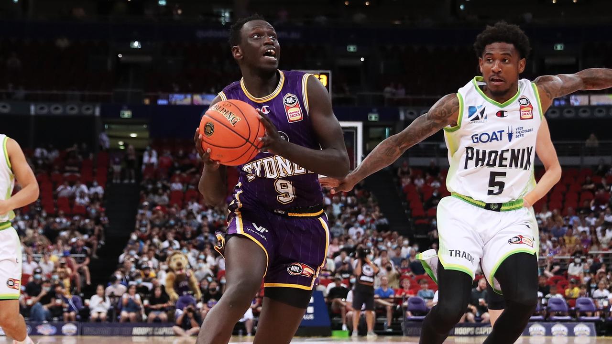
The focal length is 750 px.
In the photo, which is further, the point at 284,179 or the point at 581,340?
the point at 581,340

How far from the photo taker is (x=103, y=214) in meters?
24.3

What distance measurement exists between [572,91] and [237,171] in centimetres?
1937

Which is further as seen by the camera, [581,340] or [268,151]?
[581,340]

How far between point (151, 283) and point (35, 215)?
7.74 metres

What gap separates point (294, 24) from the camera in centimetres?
3262

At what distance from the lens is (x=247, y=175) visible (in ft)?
16.3

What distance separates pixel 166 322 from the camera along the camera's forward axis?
15.9 m

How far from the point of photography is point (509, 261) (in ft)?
16.5

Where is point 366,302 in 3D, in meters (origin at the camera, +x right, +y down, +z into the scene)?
(1.25, 2.69, 15.55)

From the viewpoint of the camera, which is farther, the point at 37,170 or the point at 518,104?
the point at 37,170

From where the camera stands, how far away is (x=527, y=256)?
5078mm

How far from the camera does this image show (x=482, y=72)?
18.2 ft

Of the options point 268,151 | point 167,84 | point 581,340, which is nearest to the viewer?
point 268,151

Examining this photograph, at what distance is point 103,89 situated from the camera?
31.1 meters

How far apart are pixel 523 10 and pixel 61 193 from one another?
971 inches

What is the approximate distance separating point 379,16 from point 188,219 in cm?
2016

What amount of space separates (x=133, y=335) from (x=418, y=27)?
70.5 ft

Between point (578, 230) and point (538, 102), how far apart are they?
1704 centimetres

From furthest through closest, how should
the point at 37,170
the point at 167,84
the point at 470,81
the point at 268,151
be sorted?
the point at 167,84 > the point at 37,170 > the point at 470,81 > the point at 268,151

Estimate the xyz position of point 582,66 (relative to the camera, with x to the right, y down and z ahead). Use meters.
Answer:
(12.10, -4.63, 33.00)

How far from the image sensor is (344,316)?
16250mm

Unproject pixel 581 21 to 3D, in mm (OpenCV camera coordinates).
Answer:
(11827, -6472, 32375)
